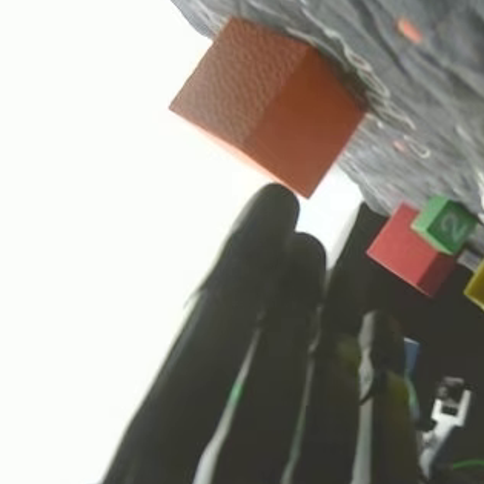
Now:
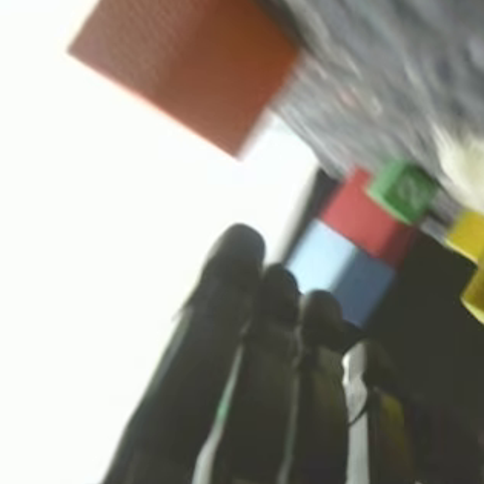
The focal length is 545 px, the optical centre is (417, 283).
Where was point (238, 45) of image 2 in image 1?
[312, 102]
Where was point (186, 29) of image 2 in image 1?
[271, 91]
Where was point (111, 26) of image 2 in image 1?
[207, 87]
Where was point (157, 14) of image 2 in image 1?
[246, 78]
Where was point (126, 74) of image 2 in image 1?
[219, 127]
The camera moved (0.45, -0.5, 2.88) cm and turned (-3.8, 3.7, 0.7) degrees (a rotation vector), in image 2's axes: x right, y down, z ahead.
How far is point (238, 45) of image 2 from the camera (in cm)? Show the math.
Same point in image 1: (312, 102)
Lens distortion: too large to triangulate
Depth ~ 19.2 cm
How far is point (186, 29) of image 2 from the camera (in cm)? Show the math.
Same point in image 1: (271, 91)
Lens distortion: too large to triangulate
Depth ~ 17.6 cm
